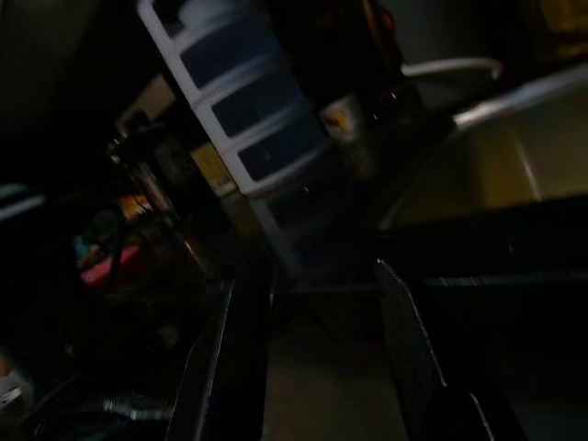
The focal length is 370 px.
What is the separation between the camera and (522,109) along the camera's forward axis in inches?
19.54

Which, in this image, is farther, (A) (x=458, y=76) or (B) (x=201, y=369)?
(A) (x=458, y=76)

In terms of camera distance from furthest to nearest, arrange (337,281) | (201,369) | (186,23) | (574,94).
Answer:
(186,23) → (574,94) → (337,281) → (201,369)

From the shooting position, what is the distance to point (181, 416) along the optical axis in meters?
0.061

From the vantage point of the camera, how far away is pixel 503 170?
516mm

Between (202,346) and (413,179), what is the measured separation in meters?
0.407

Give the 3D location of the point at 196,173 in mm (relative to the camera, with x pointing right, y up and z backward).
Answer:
(-266, 113, -1012)

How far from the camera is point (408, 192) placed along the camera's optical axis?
418 millimetres

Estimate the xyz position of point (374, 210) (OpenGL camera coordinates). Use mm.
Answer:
(80, 4, -371)

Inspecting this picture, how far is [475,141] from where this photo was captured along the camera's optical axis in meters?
0.519

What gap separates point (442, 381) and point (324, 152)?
0.700m

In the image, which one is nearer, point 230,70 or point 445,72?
point 445,72

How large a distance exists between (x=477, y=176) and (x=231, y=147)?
1.442ft

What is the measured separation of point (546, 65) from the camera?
1.605 feet

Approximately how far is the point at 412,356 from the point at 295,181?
1.976 ft

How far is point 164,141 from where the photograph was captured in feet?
3.180

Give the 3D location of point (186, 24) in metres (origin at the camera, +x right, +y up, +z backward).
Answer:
(-0.193, 0.341, -0.665)

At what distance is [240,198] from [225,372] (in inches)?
29.53

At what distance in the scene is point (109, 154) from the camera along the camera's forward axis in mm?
896

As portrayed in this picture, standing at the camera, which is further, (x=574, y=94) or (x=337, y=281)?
(x=574, y=94)

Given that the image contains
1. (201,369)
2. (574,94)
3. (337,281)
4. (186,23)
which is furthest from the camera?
(186,23)

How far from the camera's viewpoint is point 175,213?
3.201 ft

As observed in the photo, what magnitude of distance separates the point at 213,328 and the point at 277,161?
670 mm
